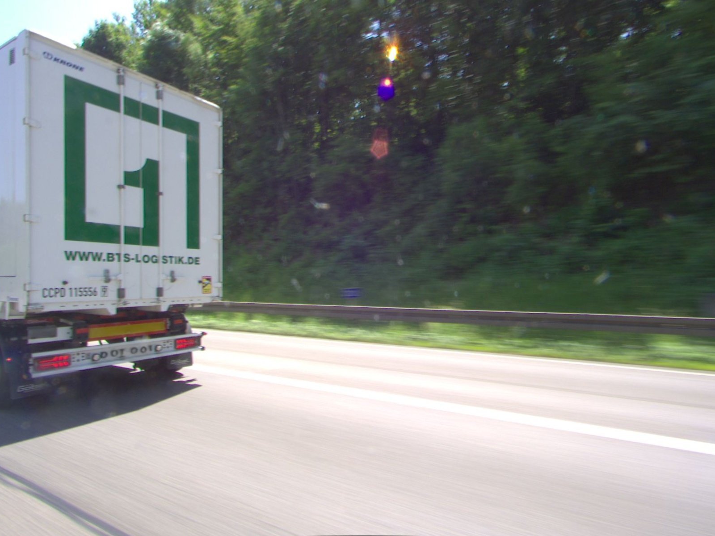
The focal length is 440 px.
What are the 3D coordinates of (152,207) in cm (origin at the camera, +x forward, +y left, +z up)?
(516, 239, 69)

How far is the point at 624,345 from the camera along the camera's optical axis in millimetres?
8706

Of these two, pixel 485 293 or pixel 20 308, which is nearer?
pixel 20 308

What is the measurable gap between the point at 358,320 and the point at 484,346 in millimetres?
4624

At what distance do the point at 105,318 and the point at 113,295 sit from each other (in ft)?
2.43

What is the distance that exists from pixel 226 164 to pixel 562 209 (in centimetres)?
1291

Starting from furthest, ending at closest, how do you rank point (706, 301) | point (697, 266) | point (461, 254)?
point (461, 254) > point (697, 266) > point (706, 301)

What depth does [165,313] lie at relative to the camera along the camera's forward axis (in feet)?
19.7

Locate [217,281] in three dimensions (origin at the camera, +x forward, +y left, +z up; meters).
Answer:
(5.99, 1.90, -0.18)

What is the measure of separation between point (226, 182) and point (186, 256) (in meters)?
1.19

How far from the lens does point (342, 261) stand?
1838 centimetres

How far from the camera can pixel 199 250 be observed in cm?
574

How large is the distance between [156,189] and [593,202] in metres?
13.2

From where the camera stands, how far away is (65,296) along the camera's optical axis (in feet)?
14.3

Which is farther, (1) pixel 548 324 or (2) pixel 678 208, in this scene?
(2) pixel 678 208

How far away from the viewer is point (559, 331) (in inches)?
386

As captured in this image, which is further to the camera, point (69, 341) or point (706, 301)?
point (706, 301)

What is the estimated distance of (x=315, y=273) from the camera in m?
17.3

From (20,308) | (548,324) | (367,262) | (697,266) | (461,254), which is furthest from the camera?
(367,262)

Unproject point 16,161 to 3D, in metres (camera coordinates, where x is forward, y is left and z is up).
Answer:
(4.79, 3.67, 1.10)

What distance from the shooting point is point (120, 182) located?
16.0 feet

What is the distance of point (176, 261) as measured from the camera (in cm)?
544

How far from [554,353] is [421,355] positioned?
251cm
